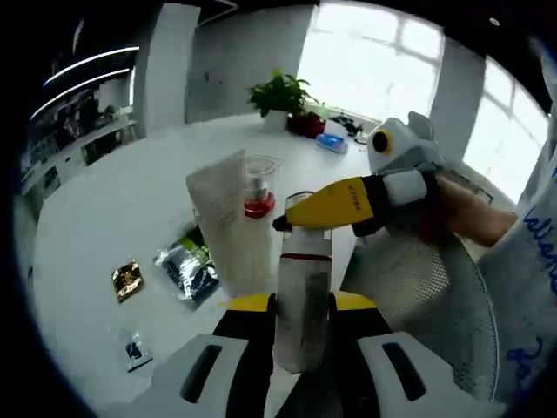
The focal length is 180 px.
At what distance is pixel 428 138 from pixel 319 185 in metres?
0.373

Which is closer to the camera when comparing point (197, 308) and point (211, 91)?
point (197, 308)

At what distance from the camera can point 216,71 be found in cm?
202.9

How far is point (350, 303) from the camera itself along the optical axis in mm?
88

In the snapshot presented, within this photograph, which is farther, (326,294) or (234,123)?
(234,123)

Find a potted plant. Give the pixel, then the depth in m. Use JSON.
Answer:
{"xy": [283, 96], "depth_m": 0.818}

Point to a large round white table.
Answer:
(104, 219)

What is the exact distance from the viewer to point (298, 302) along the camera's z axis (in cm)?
9.6

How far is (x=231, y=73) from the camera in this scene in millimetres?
2020

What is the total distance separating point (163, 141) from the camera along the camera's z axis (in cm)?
68.4

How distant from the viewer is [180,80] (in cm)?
169.7

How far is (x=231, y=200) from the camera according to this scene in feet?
0.446

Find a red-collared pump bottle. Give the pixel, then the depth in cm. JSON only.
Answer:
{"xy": [258, 195], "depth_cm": 17.3}

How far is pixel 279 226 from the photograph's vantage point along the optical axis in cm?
13.5

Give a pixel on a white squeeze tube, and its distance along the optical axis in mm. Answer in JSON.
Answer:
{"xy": [228, 219], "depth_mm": 137}

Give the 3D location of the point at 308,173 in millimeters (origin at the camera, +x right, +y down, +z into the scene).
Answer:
(38, -126, 561)

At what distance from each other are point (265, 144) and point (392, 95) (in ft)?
6.085

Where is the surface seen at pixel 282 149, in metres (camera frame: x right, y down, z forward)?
(-0.056, -0.265, 0.715)

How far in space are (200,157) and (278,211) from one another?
0.394 metres

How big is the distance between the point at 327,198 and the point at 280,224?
1.80 inches

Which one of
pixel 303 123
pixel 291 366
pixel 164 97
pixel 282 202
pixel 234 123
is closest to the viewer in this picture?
pixel 291 366
